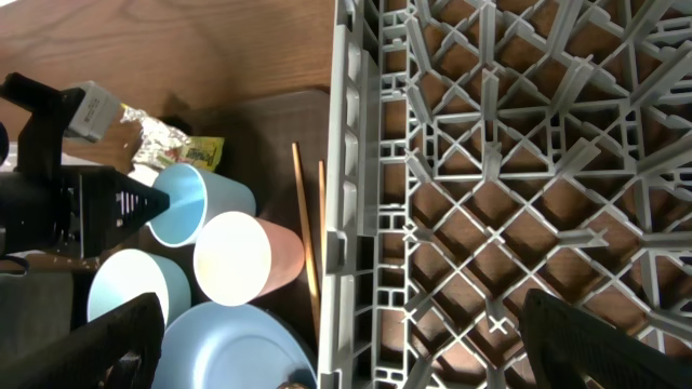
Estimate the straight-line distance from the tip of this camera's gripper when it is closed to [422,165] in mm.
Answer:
183

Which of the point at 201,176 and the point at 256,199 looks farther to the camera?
the point at 256,199

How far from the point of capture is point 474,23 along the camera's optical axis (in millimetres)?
323

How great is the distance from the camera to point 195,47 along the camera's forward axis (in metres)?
0.467

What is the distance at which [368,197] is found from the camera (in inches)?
12.08

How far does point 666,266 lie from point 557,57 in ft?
0.582

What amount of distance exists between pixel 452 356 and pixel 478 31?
11.32 inches

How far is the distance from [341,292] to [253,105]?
0.257 metres

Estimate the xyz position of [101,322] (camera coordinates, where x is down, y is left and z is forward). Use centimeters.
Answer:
(2.7, 5.0, 7.2)

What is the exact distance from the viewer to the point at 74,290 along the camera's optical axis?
1.365ft

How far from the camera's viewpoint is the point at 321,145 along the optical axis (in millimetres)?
368

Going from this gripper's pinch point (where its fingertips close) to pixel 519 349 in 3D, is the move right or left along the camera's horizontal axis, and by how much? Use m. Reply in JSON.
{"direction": "right", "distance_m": 0.045}

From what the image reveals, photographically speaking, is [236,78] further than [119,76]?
No

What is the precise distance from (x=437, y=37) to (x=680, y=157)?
0.697ft

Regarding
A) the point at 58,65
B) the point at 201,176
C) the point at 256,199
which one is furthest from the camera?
the point at 58,65

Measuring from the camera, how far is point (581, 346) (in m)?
0.070

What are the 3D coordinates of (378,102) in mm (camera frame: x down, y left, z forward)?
(-87, -35, 336)

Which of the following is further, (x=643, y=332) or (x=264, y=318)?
(x=264, y=318)

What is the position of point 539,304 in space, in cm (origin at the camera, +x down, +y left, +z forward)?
(2.7, -4.7, 8.3)

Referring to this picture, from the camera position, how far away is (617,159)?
0.266m

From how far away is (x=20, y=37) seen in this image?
2.079 feet

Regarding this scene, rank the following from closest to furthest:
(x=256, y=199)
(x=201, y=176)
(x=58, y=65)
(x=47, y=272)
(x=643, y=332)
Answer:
(x=643, y=332)
(x=201, y=176)
(x=256, y=199)
(x=47, y=272)
(x=58, y=65)

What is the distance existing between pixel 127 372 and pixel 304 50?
0.382 m

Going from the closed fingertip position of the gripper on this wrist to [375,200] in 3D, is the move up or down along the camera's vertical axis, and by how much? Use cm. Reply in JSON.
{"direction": "up", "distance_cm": 2.8}

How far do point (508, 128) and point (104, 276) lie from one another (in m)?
0.446

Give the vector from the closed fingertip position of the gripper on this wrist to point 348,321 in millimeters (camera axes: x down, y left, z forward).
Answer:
(62, -5, 168)

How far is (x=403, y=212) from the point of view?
315 millimetres
